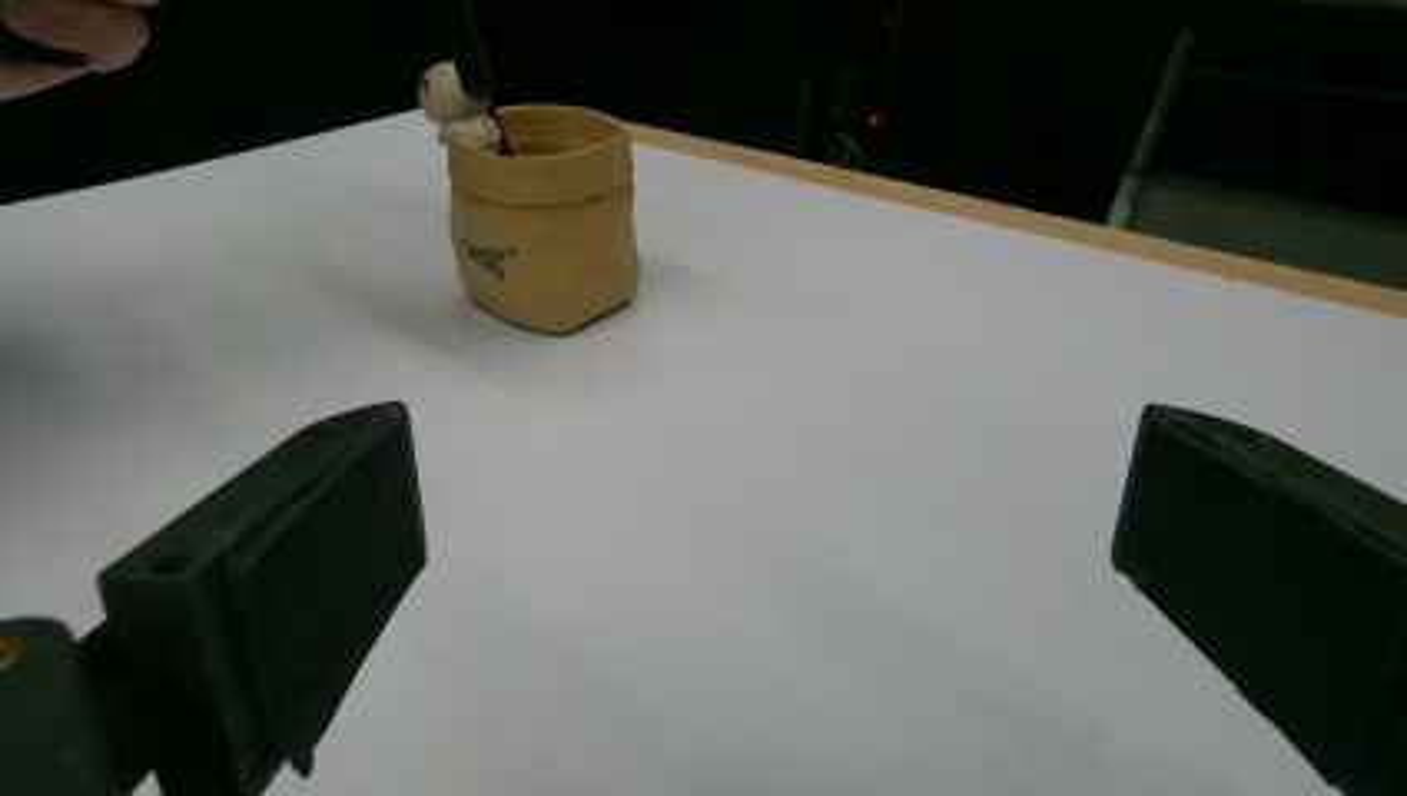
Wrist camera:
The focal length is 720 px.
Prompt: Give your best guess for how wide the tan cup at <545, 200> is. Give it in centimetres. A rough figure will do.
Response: 8

